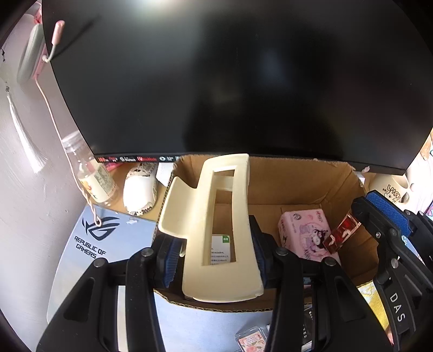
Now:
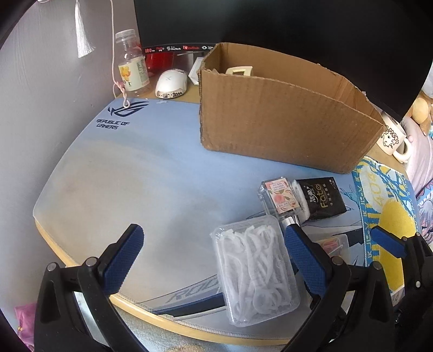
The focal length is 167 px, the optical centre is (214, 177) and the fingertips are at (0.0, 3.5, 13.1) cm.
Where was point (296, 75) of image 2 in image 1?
[288, 179]
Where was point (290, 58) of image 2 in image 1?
[280, 162]
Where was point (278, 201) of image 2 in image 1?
[250, 351]
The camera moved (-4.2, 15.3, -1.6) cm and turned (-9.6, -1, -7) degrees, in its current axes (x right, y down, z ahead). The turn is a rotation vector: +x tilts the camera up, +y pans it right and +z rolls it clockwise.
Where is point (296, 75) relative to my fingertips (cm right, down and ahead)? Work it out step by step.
Same point in image 1: (288, 179)
Lens distortion: too large to triangulate
Estimated depth: about 22.1 cm
Right of the camera: about 14.1 cm
Down from the camera: about -17.4 cm
From the fingertips = (right, down, depth) - fingertips = (14.1, -17.4, 22.1) - (0.0, 3.5, 13.1) = (14.1, -20.9, 9.0) cm
Would the fingertips close on that exact spot? no
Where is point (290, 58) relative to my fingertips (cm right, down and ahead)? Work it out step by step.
Same point in image 1: (280, 162)
Lens distortion: too large to triangulate
Estimated depth: about 19.8 cm
Right of the camera: about 12.3 cm
Down from the camera: about -19.3 cm
From the fingertips = (right, down, depth) - fingertips = (12.3, -19.3, 19.8) - (0.0, 3.5, 13.1) = (12.3, -22.8, 6.7) cm
Would the fingertips close on that exact spot? no
